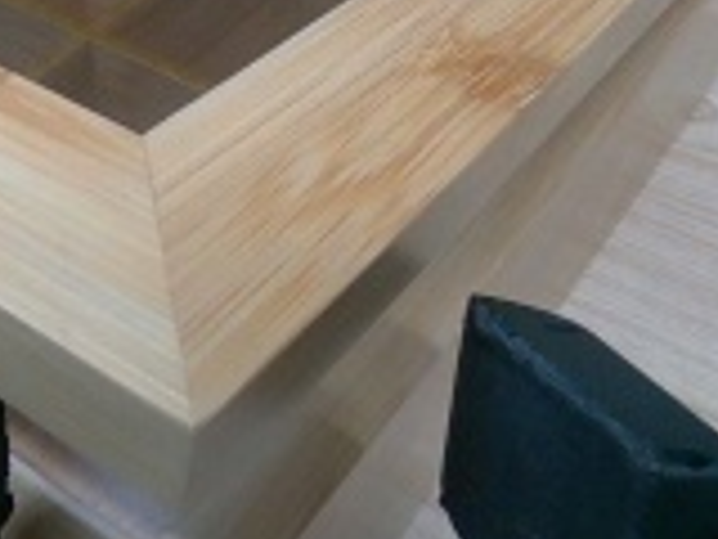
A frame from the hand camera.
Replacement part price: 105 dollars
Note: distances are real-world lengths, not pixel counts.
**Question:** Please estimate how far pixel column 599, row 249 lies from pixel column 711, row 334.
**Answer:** Close to 3.0 cm.

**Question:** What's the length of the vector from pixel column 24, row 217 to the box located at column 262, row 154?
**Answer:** About 2.2 cm.

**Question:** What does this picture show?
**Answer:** It is a close-up of the mitred corner of a light wooden frame or box with a dark gripper finger at the lower right, above a pale wood-grain surface.

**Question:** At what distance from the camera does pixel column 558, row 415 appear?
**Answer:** Maybe 8.6 cm.

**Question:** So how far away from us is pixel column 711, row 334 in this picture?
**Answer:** It's about 23.5 cm away.

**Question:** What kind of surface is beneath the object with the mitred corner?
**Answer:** It is above a pale surface with a wood-grain look.

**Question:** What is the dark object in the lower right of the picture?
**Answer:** It looks like a finger of the robot's gripper.

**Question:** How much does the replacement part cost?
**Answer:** The replacement part costs 105 dollars.

